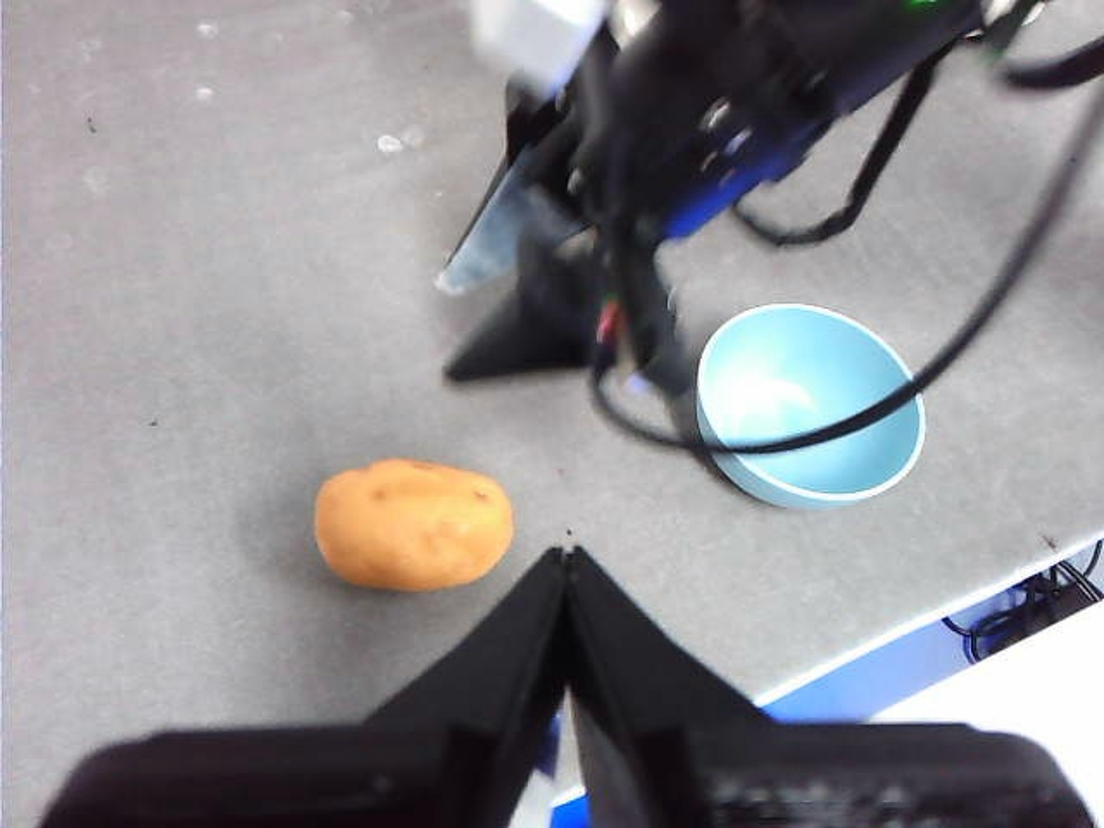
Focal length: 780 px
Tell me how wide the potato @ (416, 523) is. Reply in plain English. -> Just about 61 mm.
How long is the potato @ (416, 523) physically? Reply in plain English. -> around 91 mm
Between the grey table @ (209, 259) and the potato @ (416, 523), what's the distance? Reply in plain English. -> About 246 mm apart.
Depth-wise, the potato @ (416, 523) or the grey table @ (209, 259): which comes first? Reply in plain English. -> That would be the potato.
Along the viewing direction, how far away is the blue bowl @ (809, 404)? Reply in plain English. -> Maybe 461 mm.
